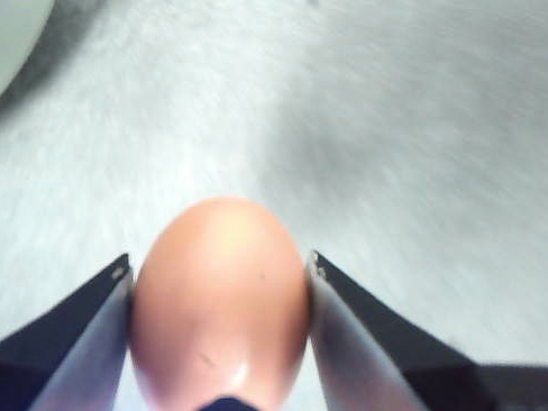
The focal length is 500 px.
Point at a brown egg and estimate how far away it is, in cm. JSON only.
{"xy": [219, 317], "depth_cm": 11.8}
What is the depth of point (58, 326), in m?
0.11
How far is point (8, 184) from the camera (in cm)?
23.4
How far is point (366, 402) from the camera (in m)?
0.10
